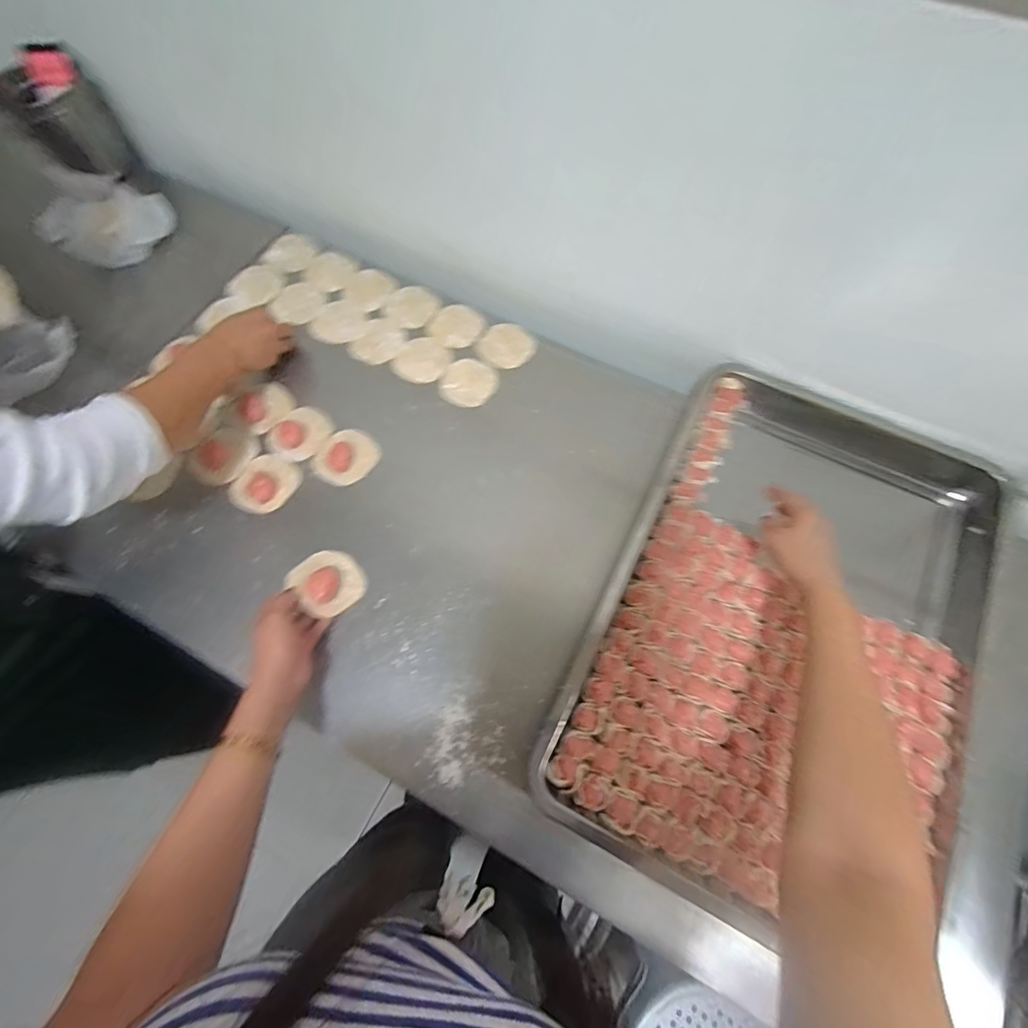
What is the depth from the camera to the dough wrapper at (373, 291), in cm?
75.0
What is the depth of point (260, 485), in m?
0.62
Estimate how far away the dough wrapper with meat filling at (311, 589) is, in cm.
55.7
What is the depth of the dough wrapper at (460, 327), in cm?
71.0
